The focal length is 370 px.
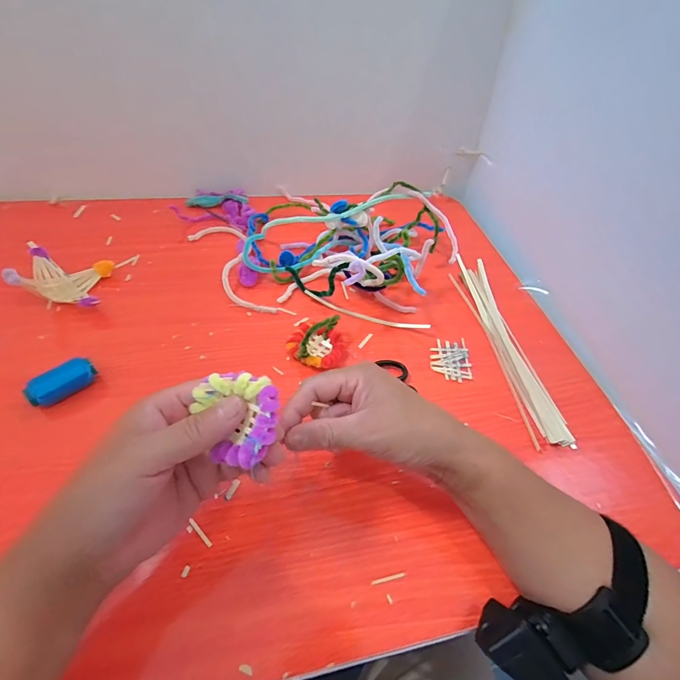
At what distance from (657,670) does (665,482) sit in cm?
18.4

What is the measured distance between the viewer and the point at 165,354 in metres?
0.396

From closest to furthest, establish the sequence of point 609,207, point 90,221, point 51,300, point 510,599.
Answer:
point 510,599
point 609,207
point 51,300
point 90,221

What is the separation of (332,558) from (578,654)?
0.535ft

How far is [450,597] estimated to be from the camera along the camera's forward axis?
277 millimetres

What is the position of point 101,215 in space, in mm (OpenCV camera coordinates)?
(-346, -180, 546)

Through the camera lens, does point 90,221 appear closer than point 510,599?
No

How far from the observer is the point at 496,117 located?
562 millimetres

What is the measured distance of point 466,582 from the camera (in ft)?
0.927

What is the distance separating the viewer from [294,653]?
249mm

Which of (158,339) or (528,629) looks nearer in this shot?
(528,629)

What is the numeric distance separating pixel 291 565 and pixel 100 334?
31.1 centimetres

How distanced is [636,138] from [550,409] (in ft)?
0.829

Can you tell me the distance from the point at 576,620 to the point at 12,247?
68.6 cm

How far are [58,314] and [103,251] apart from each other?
0.121m

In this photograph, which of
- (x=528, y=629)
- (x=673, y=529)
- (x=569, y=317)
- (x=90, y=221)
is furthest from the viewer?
(x=90, y=221)

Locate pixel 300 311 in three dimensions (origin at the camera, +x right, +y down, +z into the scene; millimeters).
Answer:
(-47, -35, 449)

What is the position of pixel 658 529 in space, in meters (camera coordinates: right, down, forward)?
(0.271, 0.161, 0.316)

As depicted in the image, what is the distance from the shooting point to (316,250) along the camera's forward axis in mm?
496

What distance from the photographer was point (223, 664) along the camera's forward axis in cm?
24.4

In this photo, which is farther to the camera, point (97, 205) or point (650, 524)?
point (97, 205)

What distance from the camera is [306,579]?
274mm

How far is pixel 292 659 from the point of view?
0.247m
